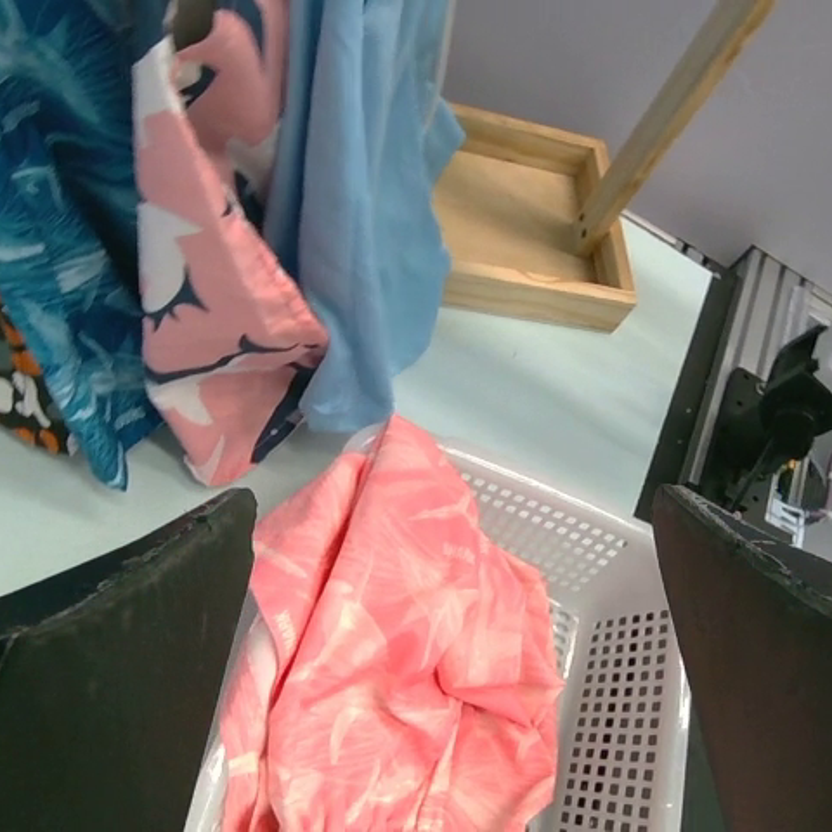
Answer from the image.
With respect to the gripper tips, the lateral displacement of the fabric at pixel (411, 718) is 3 cm left.
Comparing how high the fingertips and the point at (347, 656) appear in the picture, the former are higher.
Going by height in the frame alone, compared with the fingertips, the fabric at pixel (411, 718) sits lower.
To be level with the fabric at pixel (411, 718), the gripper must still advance 4 cm.
